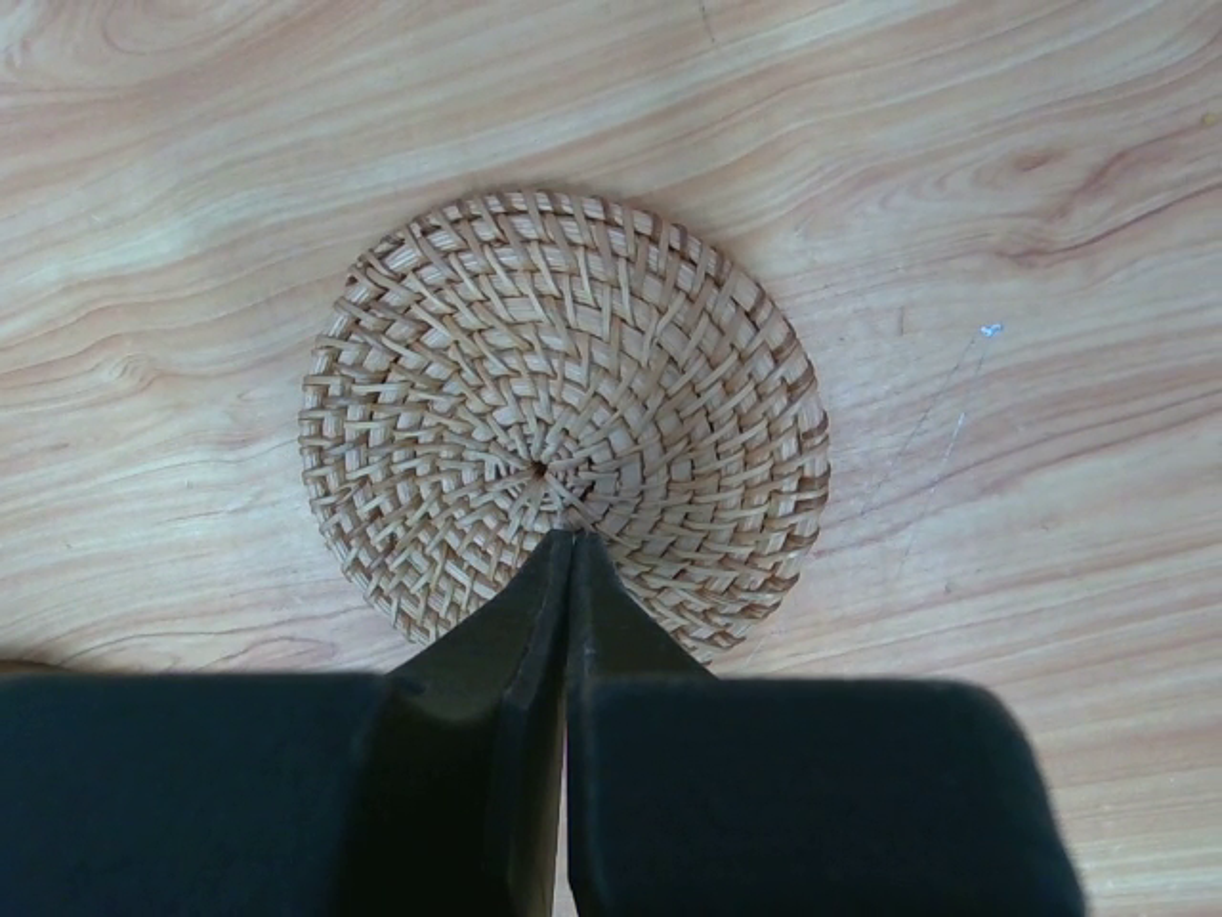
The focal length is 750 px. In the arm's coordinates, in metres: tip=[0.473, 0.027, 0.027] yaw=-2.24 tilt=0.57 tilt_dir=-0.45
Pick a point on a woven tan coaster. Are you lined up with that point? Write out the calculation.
Woven tan coaster: at (541, 362)
Going straight down, the gripper lands at: (580, 533)
Offset right in the image ~ -0.006 m
Offset up in the image ~ 0.038 m
Image right, in the arm's axes = (cos(yaw), sin(yaw)) = (cos(-2.24), sin(-2.24)) = (-0.620, -0.784)
Image up, in the arm's axes = (-sin(yaw), cos(yaw)) = (0.784, -0.620)
Move = offset right * image right + offset up * image up = -0.006 * (-0.620, -0.784) + 0.038 * (0.784, -0.620) = (0.034, -0.019) m
Goal = tip + move = (0.473, 0.027) + (0.034, -0.019) = (0.507, 0.008) m
Distance to move = sqrt(0.034**2 + (-0.019)**2) = 0.039 m
Lined up (within 0.02 m)? 0.039 >= 0.02, so no
